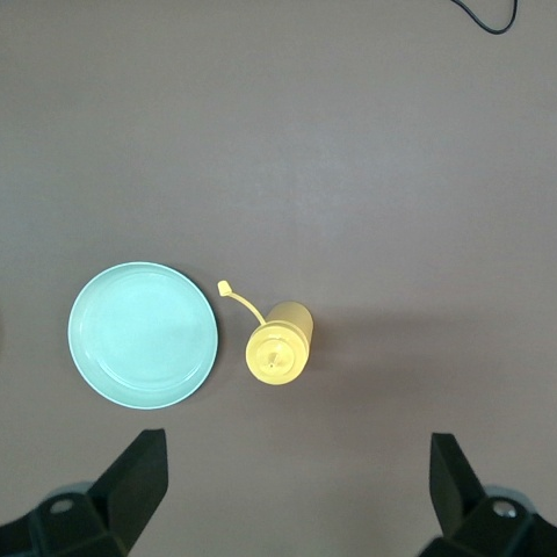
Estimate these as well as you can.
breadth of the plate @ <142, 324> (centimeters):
20
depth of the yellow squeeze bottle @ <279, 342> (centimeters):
45
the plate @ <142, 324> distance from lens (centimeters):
60
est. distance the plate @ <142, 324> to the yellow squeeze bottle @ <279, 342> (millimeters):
259
